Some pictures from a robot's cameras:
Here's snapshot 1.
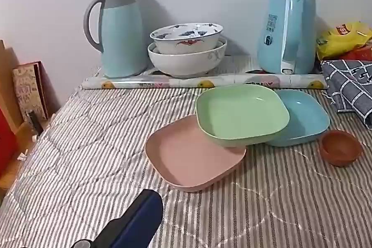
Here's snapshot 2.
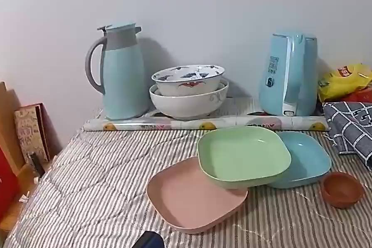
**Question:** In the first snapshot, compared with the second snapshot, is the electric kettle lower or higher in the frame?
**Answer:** Higher.

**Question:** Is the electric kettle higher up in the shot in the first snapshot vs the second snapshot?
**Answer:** Yes.

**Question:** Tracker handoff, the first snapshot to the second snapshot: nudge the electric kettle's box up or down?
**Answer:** Down.

